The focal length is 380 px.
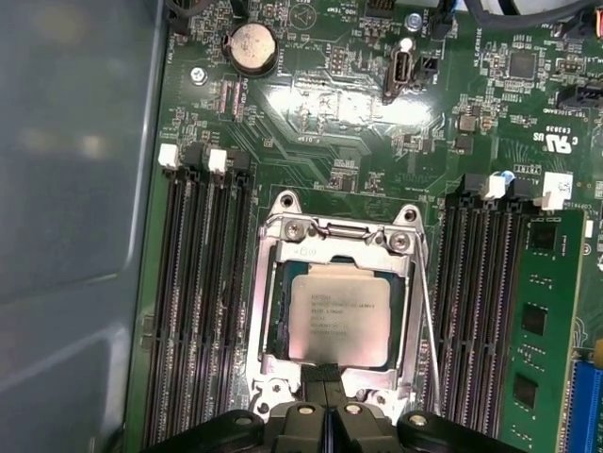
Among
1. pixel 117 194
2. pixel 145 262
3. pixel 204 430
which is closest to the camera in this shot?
pixel 204 430

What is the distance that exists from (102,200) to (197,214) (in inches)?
1.59

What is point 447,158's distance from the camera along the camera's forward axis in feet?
0.56

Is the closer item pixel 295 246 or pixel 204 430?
pixel 204 430

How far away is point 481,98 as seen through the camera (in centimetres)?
16.9

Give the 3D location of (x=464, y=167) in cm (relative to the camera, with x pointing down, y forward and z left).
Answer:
(-2.9, 16.9, -7.5)

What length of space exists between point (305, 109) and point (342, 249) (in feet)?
0.21

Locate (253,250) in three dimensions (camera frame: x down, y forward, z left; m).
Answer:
(0.009, 0.167, 0.020)

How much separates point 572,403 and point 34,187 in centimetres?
22.6

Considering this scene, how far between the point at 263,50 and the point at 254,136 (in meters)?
0.04

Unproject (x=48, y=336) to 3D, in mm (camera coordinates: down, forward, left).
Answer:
(33, 114, 78)

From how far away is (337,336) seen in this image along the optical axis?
160mm

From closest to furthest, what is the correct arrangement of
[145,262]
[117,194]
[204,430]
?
1. [204,430]
2. [117,194]
3. [145,262]

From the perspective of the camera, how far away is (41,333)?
4.37 inches

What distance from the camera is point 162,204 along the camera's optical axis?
167mm

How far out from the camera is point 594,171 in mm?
169

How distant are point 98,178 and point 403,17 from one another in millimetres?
148

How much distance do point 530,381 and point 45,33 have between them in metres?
0.20

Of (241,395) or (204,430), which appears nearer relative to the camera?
(204,430)

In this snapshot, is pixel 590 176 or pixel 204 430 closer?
pixel 204 430

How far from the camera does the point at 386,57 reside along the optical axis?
16.9 centimetres

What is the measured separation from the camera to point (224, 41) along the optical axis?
0.16m

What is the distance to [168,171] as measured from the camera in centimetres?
15.6
